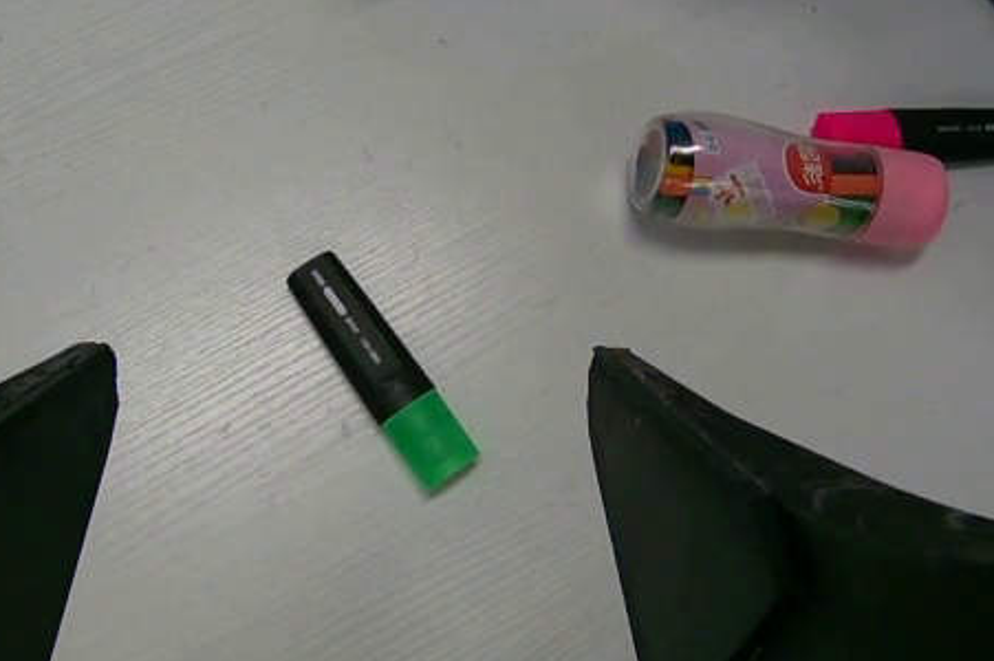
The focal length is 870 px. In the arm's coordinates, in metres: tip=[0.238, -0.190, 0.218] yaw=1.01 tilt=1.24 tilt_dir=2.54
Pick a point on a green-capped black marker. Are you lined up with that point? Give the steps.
Green-capped black marker: pixel (382, 371)
Spot straight below the gripper: (322, 489)
Gap right in the image ≈ 0.023 m
Gap up in the image ≈ 0.044 m
Image right, in the arm's axes = (cos(yaw), sin(yaw)) = (cos(1.01), sin(1.01)) = (0.532, 0.847)
Image up, in the arm's axes = (-sin(yaw), cos(yaw)) = (-0.847, 0.532)
Move = gap right · image right + gap up · image up = 0.023 · (0.532, 0.847) + 0.044 · (-0.847, 0.532) = (-0.025, 0.043) m
Goal = tip + move = (0.238, -0.190) + (-0.025, 0.043) = (0.213, -0.147) m
Length of the move = √((-0.025)² + 0.043²) = 0.050 m
Lined up (within 0.02 m)? 0.050 ≥ 0.02, so no
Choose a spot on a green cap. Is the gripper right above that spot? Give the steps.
Green cap: pixel (426, 435)
Spot straight below the gripper: (322, 489)
Gap right in the image ≈ 0.040 m
Gap up in the image ≈ 0.019 m
Image right, in the arm's axes = (cos(yaw), sin(yaw)) = (cos(1.01), sin(1.01)) = (0.532, 0.847)
Image up, in the arm's axes = (-sin(yaw), cos(yaw)) = (-0.847, 0.532)
Move = gap right · image right + gap up · image up = 0.040 · (0.532, 0.847) + 0.019 · (-0.847, 0.532) = (0.005, 0.044) m
Goal = tip + move = (0.238, -0.190) + (0.005, 0.044) = (0.243, -0.146) m
Length of the move = √(0.005² + 0.044²) = 0.044 m
Lined up (within 0.02 m)? 0.044 ≥ 0.02, so no
